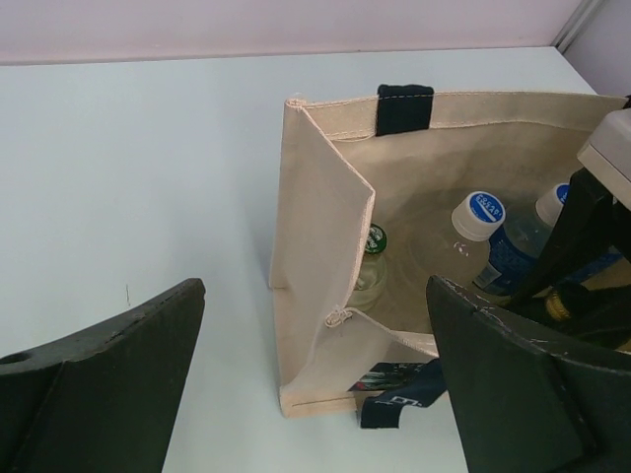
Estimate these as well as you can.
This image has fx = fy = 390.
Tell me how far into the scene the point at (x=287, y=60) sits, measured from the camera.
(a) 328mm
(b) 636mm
b

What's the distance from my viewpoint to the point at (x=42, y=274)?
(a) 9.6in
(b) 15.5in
b

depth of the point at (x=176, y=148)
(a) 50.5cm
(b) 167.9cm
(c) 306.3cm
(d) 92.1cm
a

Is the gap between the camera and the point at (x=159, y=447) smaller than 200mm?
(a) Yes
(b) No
a

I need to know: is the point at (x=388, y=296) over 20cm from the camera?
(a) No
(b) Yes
b

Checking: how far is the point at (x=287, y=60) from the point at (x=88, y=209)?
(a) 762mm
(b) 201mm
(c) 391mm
c

